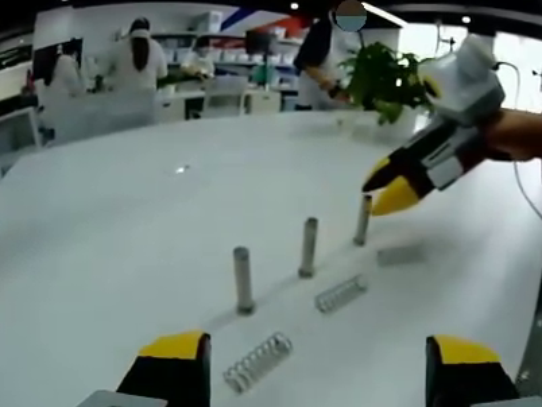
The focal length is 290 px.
I'd like the distance from the camera to point 488,127.
A) 0.867 m B) 1.788 m C) 0.204 m D) 0.420 m
C) 0.204 m
Where along the depth axis is point 479,115, counting from the camera?
A) 0.460 m B) 0.694 m C) 0.306 m D) 0.203 m
D) 0.203 m
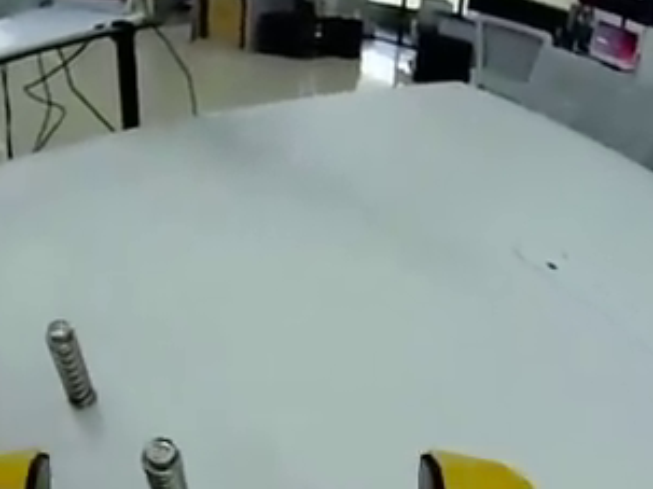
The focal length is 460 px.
I'd like the distance from the camera to point 220,272.
A) 0.118 m B) 0.338 m C) 0.200 m
B) 0.338 m
Where along the depth axis is point 483,285, counting from the camera?
A) 0.370 m B) 0.239 m
A) 0.370 m
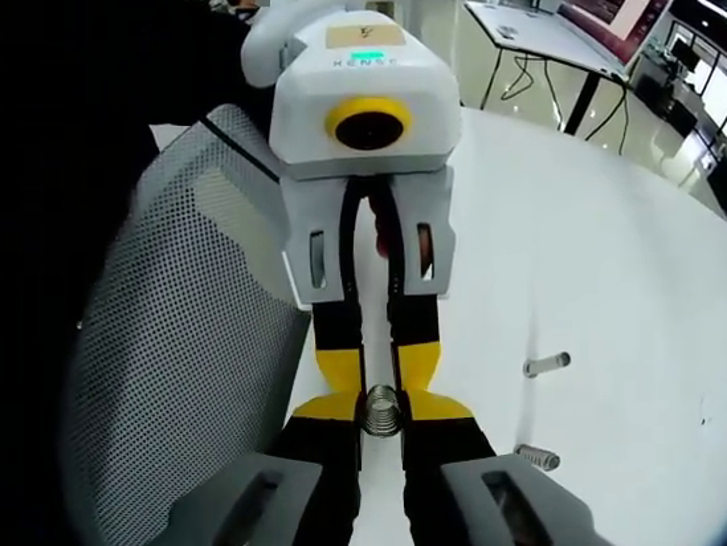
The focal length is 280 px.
I'd like the distance from the camera to point 280,288.
A) 0.259 m B) 0.176 m
A) 0.259 m
Where along the depth axis is point 519,133, counting from the camera?
A) 0.357 m B) 0.560 m
A) 0.357 m
